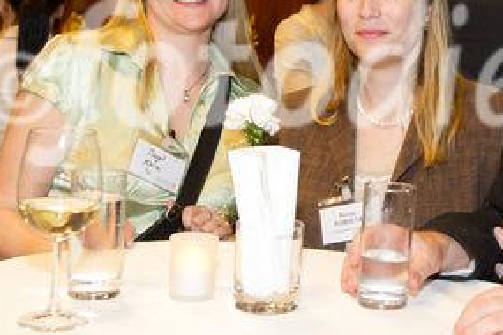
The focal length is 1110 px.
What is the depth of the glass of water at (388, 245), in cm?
185.6
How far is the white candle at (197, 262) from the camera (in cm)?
182.6
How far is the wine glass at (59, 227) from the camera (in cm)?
177.3
